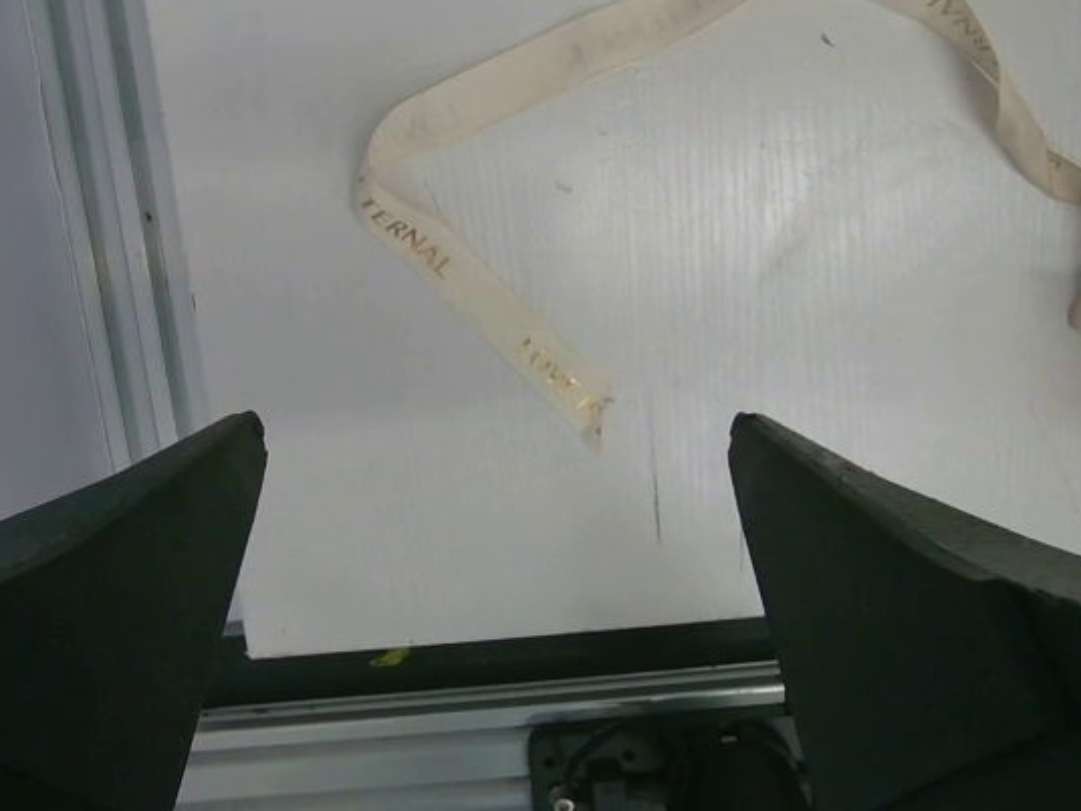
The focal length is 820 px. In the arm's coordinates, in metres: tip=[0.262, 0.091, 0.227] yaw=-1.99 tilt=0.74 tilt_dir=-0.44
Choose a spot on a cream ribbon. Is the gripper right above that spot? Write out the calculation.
Cream ribbon: pixel (616, 35)
Going straight down, the gripper lands at: (503, 306)
Error right in the picture ≈ 0.048 m
Error up in the picture ≈ 0.117 m
Picture right, in the arm's axes = (cos(yaw), sin(yaw)) = (cos(-1.99), sin(-1.99)) = (-0.407, -0.913)
Picture up, in the arm's axes = (-sin(yaw), cos(yaw)) = (0.913, -0.407)
Move = error right × picture right + error up × picture up = 0.048 × (-0.407, -0.913) + 0.117 × (0.913, -0.407) = (0.087, -0.091) m
New position = tip + move = (0.262, 0.091) + (0.087, -0.091) = (0.349, 0.000) m
Distance to move = √(0.087² + (-0.091)²) = 0.126 m
Lined up (within 0.02 m)? 0.126 ≥ 0.02, so no
